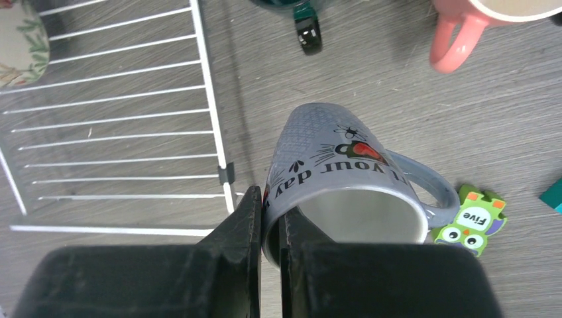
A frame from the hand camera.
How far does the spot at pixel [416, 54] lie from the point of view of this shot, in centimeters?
27.1 cm.

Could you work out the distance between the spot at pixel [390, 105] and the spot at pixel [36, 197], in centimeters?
54.4 cm.

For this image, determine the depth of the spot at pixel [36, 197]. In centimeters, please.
45.8 cm.

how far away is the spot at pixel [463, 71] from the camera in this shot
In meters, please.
0.267 m.

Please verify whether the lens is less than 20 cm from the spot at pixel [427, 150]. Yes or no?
No.

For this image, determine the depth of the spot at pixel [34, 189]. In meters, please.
0.452 m.

